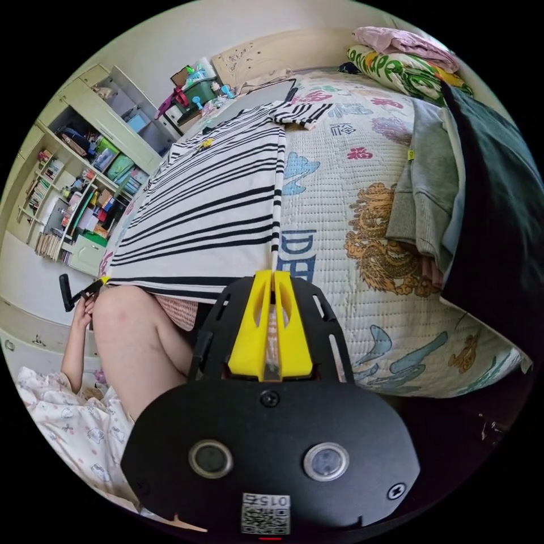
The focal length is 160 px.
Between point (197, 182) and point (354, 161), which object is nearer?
point (354, 161)

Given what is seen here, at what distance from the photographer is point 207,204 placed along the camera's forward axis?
1.203 ft

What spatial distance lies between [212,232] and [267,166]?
21.1 centimetres

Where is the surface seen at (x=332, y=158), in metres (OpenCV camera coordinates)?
(0.155, -0.288, 0.313)

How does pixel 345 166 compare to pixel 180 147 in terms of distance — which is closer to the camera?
pixel 345 166

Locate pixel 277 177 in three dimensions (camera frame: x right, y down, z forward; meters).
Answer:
(0.018, -0.224, 0.322)

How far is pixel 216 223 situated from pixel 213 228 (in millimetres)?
14

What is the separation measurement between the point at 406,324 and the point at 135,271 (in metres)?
0.70

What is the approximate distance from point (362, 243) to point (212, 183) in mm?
410

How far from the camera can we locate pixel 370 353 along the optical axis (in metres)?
0.19

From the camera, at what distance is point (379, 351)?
189 millimetres

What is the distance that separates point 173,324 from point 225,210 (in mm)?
300

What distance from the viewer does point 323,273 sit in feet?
0.83

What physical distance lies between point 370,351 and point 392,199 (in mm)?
278

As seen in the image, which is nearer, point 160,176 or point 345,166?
point 345,166

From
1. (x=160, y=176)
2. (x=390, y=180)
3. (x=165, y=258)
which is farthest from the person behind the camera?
(x=160, y=176)

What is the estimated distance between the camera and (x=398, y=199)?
0.679ft

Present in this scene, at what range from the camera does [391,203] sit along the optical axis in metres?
0.23

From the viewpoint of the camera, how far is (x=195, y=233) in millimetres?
350

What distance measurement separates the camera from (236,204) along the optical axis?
329 millimetres

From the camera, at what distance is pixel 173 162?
2.117 ft

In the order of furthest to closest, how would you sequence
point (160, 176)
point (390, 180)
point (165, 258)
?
point (160, 176) → point (165, 258) → point (390, 180)

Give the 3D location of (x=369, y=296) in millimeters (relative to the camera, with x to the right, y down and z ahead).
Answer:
(154, 32, 216)
